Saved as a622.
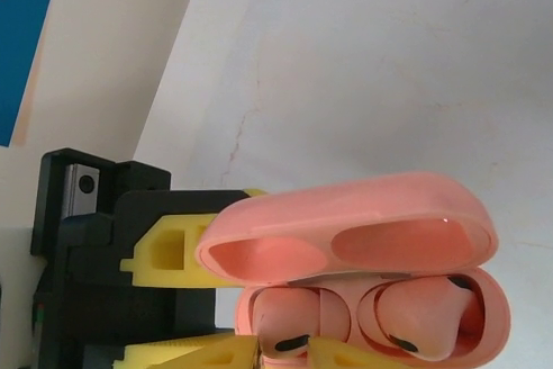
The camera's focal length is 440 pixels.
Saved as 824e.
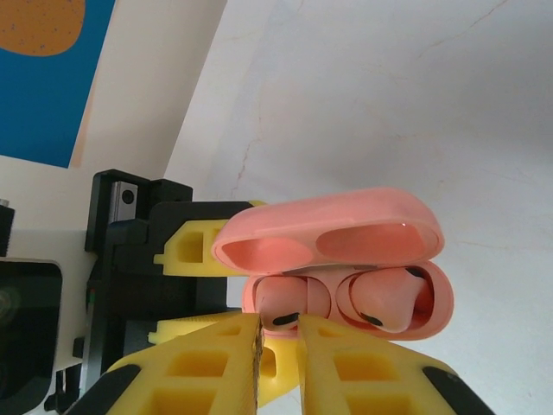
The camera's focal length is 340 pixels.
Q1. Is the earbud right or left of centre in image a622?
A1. Right

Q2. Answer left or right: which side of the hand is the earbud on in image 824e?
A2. Right

